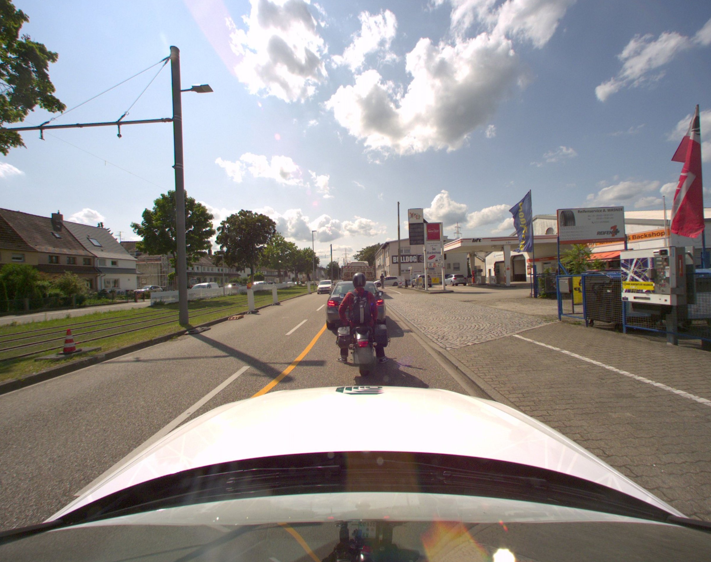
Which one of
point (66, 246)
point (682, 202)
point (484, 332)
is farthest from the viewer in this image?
point (66, 246)

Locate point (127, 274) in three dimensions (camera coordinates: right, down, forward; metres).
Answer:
(-33.04, -0.92, 41.37)

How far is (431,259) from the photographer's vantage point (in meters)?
25.6

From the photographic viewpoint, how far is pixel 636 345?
201 inches

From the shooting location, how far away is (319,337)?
7641mm

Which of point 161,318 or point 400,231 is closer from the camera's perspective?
point 161,318

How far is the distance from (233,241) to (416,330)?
37.2 m

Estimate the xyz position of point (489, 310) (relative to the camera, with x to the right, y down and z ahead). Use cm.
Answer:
(518, 112, 1100)

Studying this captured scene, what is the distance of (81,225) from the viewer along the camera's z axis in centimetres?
3929

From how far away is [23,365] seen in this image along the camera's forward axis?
18.1 ft

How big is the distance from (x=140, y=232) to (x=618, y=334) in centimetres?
2905

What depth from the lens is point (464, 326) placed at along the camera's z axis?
822 centimetres

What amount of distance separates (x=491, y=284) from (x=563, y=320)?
2485 centimetres

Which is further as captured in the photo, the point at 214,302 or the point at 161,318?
the point at 214,302

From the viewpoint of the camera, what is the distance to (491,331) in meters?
7.38

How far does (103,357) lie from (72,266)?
3902 cm

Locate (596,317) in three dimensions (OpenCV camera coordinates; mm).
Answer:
(5983, 886, 7096)

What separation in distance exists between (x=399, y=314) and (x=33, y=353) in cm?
1084

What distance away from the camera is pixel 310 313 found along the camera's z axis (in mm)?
12953

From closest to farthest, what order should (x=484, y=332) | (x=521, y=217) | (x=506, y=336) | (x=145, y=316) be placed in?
1. (x=506, y=336)
2. (x=484, y=332)
3. (x=145, y=316)
4. (x=521, y=217)

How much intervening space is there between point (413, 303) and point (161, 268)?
4878 cm

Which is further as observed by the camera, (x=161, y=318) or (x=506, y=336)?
(x=161, y=318)

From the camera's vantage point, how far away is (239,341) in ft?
24.6
